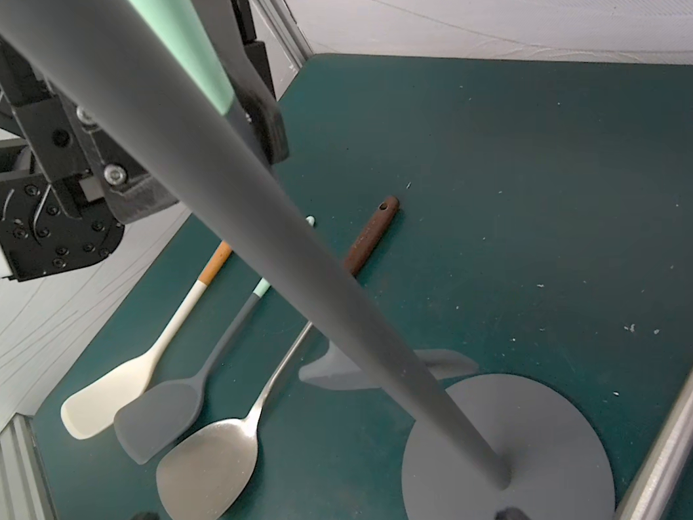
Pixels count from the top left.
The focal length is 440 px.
Operator: Report the depth value at point (501, 261). Use meters.
Robot: 0.410
Operator: how far between point (12, 116) and point (408, 262)
Use meters.
Robot: 0.352
Operator: Can you estimate how far point (231, 387) is from point (326, 136) (meters)?
Robot: 0.362
Operator: I need the actual distance from point (390, 474) to point (501, 261), not the on-screen one. Use meters.
Robot: 0.198
Operator: Am I right that point (12, 116) is closer to the camera than point (326, 136), or not?
Robot: Yes.
Operator: closest to cam between point (408, 262) and point (19, 155)?
Robot: point (19, 155)
Operator: closer one? point (390, 474) / point (231, 387)
Robot: point (390, 474)
